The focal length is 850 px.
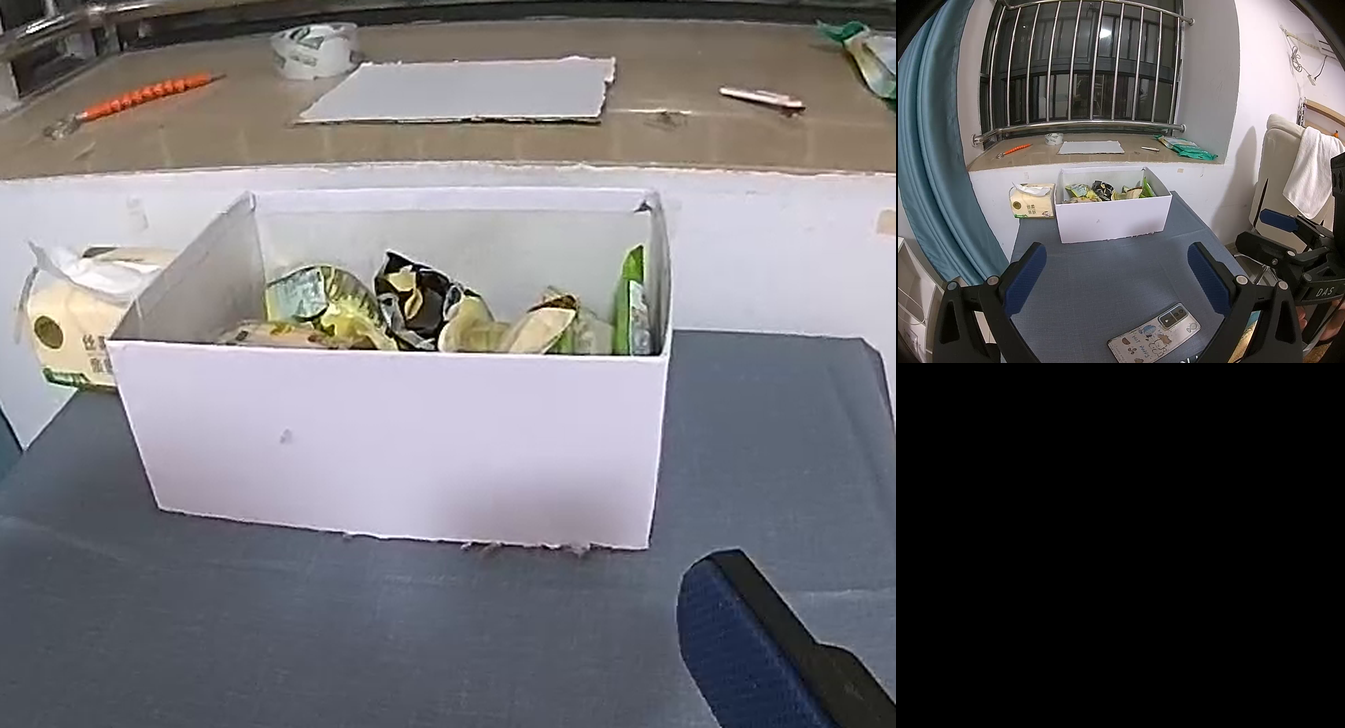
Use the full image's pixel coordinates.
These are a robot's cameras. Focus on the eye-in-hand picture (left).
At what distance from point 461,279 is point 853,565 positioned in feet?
1.049

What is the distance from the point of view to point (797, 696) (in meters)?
0.082

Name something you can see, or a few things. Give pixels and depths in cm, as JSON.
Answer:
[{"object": "snack packets", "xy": [435, 309], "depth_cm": 52.8}]

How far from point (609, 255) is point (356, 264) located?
0.176 meters

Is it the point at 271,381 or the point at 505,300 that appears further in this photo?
the point at 505,300

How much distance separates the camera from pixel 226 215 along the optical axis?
1.791 feet

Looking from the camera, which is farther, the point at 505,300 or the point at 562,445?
the point at 505,300

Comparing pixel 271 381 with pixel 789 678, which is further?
pixel 271 381

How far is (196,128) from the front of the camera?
2.451ft

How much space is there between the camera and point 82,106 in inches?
34.40

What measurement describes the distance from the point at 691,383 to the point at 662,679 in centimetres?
24.2

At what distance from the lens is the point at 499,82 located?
762 millimetres

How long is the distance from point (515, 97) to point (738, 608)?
677mm

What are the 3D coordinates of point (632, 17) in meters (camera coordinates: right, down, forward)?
(0.248, -0.436, 1.003)

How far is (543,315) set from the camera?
0.470 metres

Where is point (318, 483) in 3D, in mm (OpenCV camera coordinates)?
(-67, 64, 439)

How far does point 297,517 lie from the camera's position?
45.7 centimetres

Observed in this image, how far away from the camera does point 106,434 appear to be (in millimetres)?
543
